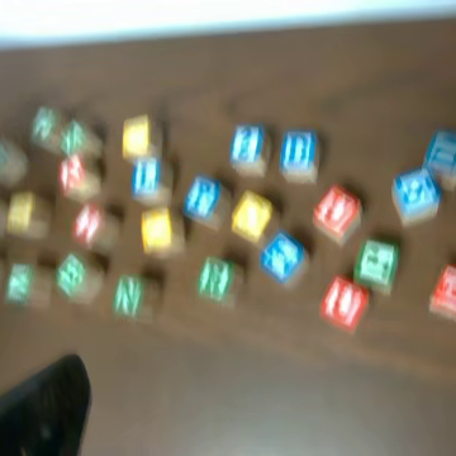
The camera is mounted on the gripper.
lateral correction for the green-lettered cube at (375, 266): right
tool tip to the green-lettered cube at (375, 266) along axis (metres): 0.217
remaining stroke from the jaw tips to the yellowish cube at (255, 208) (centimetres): 27.6
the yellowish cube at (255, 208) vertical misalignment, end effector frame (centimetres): 7.0 down
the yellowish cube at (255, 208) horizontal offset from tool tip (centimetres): 1.9 to the left
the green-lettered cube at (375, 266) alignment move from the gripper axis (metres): 0.080 to the right / 0.096 down
